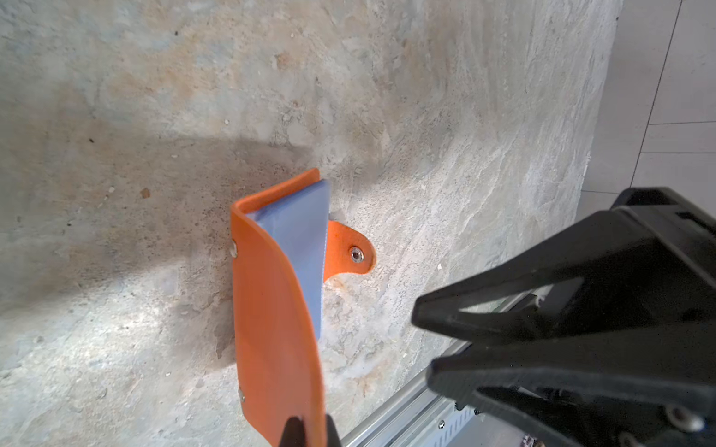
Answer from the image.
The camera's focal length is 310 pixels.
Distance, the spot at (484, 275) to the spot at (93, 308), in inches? 6.2 inches
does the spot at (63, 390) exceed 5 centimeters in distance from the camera Yes
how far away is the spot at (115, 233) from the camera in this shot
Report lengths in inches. 4.4 inches
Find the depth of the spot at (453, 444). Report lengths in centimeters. 40.5 centimeters
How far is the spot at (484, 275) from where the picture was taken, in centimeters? 12.6 centimeters
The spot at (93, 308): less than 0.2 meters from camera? Yes
